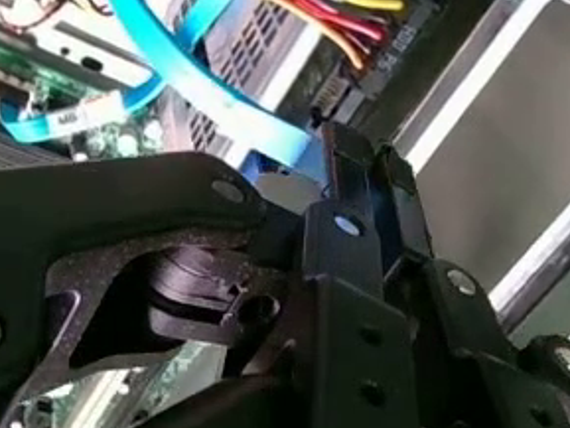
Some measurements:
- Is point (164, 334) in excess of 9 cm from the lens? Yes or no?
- yes
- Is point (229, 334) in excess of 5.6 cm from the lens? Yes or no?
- yes
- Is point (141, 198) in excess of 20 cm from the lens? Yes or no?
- no
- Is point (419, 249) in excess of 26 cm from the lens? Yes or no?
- no
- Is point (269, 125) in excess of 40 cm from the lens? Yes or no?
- no
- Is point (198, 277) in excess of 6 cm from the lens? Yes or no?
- yes
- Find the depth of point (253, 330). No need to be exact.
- roughly 12 cm
